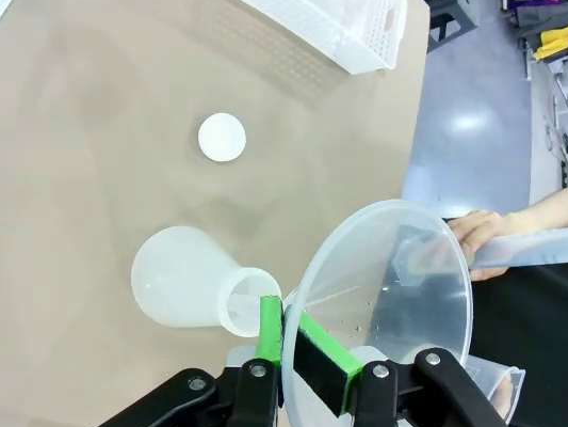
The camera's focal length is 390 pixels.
Q: i need the depth for the funnel located at (x=400, y=303)
A: 0.202 metres
Q: Of the surface at (x=88, y=36) and the surface at (x=357, y=376), which lies nearer to the camera?
A: the surface at (x=357, y=376)
Q: How far from the funnel located at (x=400, y=303) is the surface at (x=88, y=36)?
A: 0.384 metres
Q: I'm trying to tell which is farther from the camera, the surface at (x=128, y=132) or the surface at (x=375, y=143).
A: the surface at (x=375, y=143)
Q: how far is it the surface at (x=375, y=143) to the surface at (x=178, y=76)
A: 0.306 metres
